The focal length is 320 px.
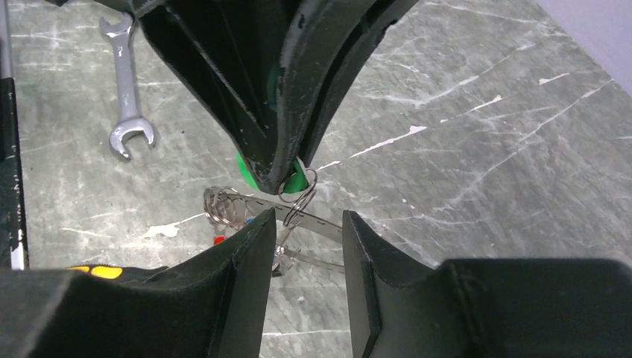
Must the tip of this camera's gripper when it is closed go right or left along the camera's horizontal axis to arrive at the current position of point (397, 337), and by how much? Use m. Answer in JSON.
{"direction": "right", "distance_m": 0.019}

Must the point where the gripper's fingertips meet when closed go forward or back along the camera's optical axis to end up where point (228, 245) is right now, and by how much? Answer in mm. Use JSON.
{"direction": "back", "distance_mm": 50}

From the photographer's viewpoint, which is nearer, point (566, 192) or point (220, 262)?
point (220, 262)

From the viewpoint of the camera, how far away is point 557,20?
1.520 feet

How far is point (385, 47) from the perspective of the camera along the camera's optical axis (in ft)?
1.411

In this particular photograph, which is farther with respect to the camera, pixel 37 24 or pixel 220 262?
pixel 37 24

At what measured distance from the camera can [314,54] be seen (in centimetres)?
7.3

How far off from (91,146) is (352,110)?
296 millimetres

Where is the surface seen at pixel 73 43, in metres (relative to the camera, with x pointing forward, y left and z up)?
(0.413, 0.321, 0.173)

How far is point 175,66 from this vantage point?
0.350 feet

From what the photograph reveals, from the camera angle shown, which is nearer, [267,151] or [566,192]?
[267,151]

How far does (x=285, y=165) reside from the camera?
0.119 metres

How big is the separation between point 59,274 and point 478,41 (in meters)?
0.515

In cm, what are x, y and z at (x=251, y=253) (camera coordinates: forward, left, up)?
(9.8, 2.1, -2.3)

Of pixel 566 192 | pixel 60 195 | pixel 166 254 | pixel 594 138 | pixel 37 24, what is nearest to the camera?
pixel 166 254

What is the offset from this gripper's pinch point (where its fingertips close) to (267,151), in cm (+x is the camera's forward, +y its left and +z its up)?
(-2.9, 1.5, 2.8)

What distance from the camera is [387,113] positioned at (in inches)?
15.22

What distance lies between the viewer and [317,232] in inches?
12.79

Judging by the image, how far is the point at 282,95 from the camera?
84mm

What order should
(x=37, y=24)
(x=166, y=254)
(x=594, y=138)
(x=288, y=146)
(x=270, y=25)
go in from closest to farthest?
(x=270, y=25) → (x=288, y=146) → (x=166, y=254) → (x=594, y=138) → (x=37, y=24)

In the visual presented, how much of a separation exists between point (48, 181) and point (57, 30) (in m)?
0.224

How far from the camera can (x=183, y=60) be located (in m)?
0.106

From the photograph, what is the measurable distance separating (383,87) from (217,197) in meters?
0.237

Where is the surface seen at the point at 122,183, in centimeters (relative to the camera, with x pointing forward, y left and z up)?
(33.9, 21.0, -0.6)

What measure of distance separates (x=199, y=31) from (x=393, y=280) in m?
0.084

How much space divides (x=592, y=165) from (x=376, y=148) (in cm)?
25.1

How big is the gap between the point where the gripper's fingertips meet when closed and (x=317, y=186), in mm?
197
